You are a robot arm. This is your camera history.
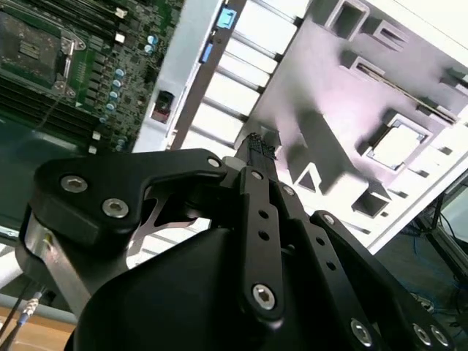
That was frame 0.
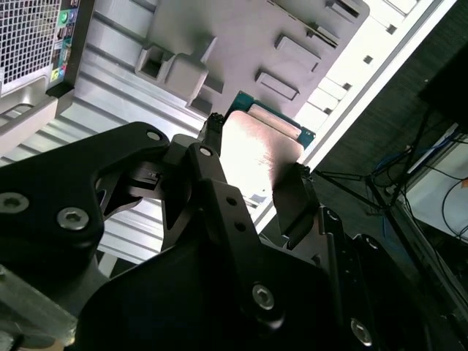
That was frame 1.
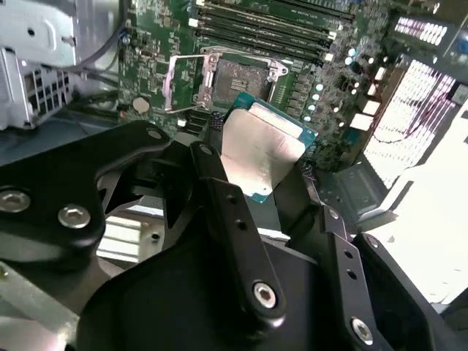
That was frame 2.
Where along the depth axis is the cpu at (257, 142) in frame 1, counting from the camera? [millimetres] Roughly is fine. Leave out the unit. 142
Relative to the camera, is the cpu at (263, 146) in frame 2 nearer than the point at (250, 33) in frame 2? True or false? True.
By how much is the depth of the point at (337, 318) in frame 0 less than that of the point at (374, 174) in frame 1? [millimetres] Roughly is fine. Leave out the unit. 1237
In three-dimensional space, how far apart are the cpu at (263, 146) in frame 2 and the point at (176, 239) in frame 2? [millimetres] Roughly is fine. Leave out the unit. 68
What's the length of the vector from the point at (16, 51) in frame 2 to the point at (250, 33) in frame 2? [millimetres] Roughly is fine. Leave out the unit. 224
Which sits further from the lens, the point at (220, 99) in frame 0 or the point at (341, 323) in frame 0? point at (220, 99) in frame 0
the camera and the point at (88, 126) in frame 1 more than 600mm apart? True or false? False.
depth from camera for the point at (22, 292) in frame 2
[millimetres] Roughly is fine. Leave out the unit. 58
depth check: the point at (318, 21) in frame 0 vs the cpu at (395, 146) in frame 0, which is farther cpu at (395, 146) in frame 0
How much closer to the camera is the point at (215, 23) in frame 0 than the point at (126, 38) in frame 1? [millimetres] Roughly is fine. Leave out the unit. 190
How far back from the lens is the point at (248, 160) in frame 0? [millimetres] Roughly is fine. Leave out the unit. 141
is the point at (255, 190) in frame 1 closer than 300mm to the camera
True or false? True.
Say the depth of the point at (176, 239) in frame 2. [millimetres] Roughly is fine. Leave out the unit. 95
